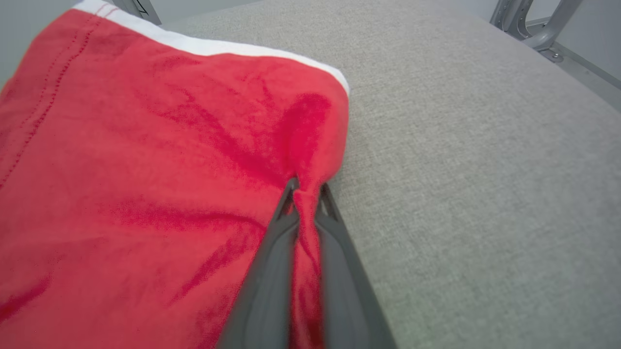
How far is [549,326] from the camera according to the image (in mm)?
81

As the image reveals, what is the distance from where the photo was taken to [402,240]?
0.341 ft

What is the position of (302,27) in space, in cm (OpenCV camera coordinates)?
(-0.7, -13.9, 22.6)

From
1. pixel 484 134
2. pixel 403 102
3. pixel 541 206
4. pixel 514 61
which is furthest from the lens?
pixel 514 61

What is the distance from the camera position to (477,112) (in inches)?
5.74

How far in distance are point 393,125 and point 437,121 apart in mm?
27

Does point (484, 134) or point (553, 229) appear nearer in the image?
point (553, 229)

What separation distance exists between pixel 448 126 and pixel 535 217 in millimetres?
63

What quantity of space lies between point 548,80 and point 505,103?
5.2 centimetres

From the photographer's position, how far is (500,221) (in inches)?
4.12

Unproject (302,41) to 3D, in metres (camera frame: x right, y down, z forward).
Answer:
(-0.006, -0.116, 0.209)

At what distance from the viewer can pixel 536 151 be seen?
0.126 meters

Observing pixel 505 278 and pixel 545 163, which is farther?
pixel 545 163

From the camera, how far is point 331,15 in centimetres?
24.1

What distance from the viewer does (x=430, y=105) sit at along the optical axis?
0.498 ft

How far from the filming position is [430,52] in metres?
0.189

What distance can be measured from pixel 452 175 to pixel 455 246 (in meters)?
0.038

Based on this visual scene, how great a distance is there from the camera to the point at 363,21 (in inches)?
8.96

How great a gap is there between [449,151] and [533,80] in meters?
0.105

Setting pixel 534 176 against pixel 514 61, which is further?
pixel 514 61

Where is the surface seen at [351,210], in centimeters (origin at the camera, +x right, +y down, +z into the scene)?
(2.0, 1.9, 11.4)

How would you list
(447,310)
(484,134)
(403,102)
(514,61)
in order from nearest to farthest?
1. (447,310)
2. (484,134)
3. (403,102)
4. (514,61)

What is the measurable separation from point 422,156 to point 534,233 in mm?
59
